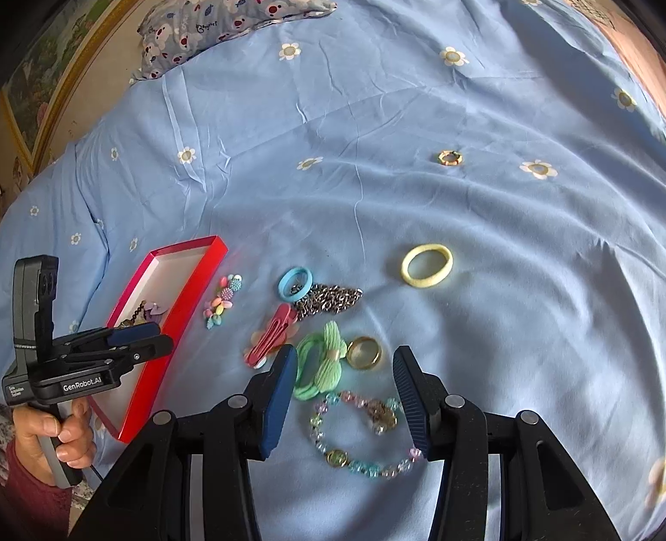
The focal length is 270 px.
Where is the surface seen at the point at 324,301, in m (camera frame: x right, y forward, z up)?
(-0.007, 0.212, -0.025)

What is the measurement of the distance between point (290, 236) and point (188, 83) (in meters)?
0.539

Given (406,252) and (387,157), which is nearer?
(406,252)

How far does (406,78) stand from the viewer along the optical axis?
0.363 m

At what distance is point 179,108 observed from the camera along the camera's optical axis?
47.0 cm

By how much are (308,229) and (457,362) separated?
205mm

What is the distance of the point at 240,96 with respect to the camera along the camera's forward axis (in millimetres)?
460

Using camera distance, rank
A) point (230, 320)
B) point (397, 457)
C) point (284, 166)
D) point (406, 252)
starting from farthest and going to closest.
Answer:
point (284, 166)
point (230, 320)
point (406, 252)
point (397, 457)

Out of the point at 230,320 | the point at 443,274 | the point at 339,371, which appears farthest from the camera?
the point at 230,320

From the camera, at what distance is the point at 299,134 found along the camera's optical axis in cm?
45.1

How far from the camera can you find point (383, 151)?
0.342 m

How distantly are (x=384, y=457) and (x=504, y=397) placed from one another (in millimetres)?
70

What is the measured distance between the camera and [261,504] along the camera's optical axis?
105 millimetres

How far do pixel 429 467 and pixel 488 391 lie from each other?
0.162 feet

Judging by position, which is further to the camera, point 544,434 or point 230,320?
point 230,320

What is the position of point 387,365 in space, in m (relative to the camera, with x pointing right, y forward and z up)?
(0.033, 0.152, -0.058)

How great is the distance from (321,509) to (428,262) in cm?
18.1

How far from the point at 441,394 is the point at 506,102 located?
451mm

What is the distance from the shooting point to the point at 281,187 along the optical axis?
0.384m

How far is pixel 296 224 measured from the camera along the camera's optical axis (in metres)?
0.296

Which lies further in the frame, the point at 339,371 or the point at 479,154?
the point at 479,154

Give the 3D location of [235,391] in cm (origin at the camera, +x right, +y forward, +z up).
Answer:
(-7.6, 18.0, -9.3)

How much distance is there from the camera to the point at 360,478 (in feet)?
0.349
